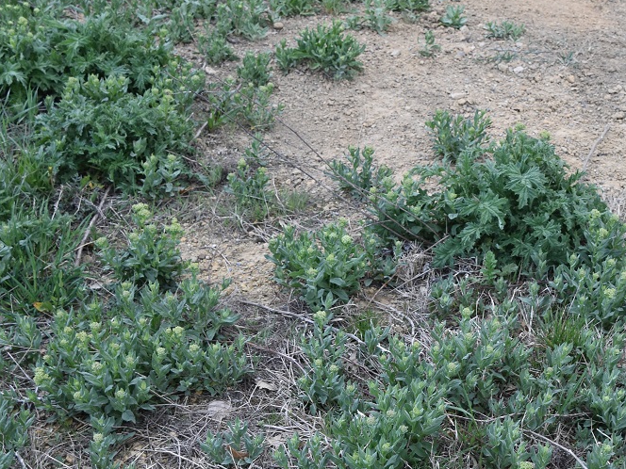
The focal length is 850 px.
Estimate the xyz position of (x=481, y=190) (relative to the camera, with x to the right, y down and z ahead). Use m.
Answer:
(0.70, -0.18, 3.48)

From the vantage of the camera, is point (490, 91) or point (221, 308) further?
point (490, 91)

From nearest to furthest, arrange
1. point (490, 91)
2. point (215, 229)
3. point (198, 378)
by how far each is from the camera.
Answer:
point (198, 378) → point (215, 229) → point (490, 91)

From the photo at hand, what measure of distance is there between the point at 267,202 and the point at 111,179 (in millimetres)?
721

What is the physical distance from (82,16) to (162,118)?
63.9 inches

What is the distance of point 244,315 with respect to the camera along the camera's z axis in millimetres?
3393

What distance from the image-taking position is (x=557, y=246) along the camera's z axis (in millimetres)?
3293

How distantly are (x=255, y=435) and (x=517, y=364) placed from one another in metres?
0.92

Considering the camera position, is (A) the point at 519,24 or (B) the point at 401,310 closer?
(B) the point at 401,310

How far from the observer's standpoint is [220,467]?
283 cm

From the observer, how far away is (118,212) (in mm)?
3914

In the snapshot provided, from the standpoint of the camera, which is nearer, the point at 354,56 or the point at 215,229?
the point at 215,229

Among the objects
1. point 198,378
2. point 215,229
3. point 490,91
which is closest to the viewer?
point 198,378

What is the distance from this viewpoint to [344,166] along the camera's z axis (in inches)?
156

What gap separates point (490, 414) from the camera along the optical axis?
287 centimetres

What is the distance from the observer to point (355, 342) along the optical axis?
10.5 ft

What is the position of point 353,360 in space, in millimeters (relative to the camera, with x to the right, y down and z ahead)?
(149, 459, 3132)

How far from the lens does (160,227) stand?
3.85 meters

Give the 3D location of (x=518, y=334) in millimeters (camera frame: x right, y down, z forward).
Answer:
(769, 377, 3145)

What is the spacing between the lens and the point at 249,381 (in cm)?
313

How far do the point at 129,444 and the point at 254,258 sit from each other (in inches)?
39.7

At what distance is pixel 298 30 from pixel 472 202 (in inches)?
93.9

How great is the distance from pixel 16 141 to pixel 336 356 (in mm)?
2097
